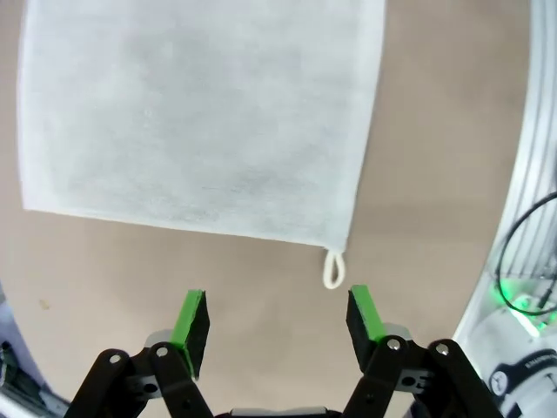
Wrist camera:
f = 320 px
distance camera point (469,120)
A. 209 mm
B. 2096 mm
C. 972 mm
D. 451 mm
A
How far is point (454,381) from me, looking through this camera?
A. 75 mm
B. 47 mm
A
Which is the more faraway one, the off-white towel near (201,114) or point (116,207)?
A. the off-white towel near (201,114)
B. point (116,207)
B
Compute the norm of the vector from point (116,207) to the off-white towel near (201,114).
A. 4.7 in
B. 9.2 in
A
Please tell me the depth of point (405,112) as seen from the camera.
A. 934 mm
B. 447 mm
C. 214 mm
C
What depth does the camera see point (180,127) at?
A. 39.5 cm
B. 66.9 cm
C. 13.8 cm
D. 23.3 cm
D
